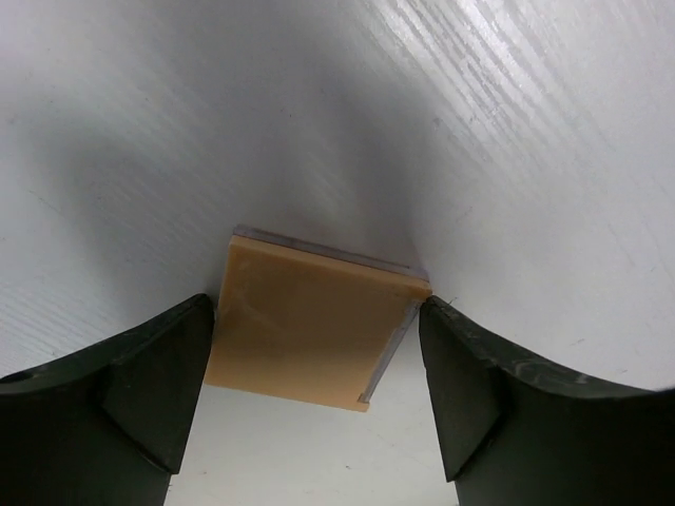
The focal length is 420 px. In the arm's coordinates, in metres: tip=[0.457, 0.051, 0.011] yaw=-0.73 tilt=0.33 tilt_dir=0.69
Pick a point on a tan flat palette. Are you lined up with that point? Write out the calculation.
Tan flat palette: at (311, 323)
Where the gripper would land: (314, 303)
Gap right in the picture ≈ -0.001 m
Gap up in the picture ≈ -0.001 m
Picture right, in the arm's axes = (cos(yaw), sin(yaw)) = (cos(-0.73), sin(-0.73)) = (0.745, -0.667)
Picture up, in the arm's axes = (-sin(yaw), cos(yaw)) = (0.667, 0.745)
Move = gap right × picture right + gap up × picture up = -0.001 × (0.745, -0.667) + (-0.001) × (0.667, 0.745) = (-0.001, 0.000) m
Goal = tip + move = (0.457, 0.051) + (-0.001, 0.000) = (0.456, 0.051) m
Length of the move = √((-0.001)² + 0.000²) = 0.001 m
Lined up (within 0.02 m)? 0.001 < 0.02, so yes
